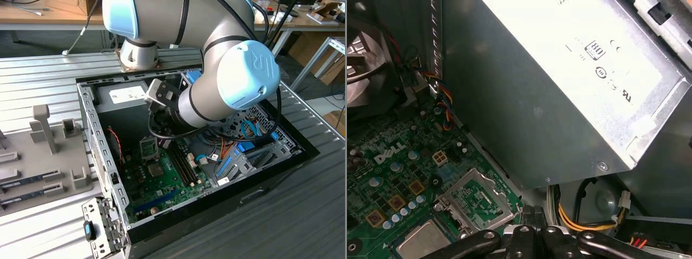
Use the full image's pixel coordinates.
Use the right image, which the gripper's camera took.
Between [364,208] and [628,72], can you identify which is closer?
[628,72]

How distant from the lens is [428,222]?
0.18m

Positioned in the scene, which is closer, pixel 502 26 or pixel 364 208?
pixel 502 26

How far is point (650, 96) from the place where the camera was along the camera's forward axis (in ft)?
0.36

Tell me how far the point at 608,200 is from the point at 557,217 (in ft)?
0.29

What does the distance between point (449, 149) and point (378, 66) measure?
0.10 meters

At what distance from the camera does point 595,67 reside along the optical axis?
0.10 m

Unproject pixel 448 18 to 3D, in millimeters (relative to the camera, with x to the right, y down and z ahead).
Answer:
(-42, -68, 126)

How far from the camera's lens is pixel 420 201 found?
0.590 ft

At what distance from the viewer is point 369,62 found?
135mm

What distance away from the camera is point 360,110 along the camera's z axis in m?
0.14

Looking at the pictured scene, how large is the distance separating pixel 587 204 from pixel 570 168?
0.476 ft

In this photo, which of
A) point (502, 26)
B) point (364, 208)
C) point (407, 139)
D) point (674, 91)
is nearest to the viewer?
point (502, 26)

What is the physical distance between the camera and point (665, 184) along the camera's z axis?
20.8 centimetres

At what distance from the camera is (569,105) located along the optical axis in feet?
0.32

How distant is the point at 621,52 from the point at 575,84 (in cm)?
4.1

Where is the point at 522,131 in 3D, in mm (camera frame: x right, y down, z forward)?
(2, -1, 143)
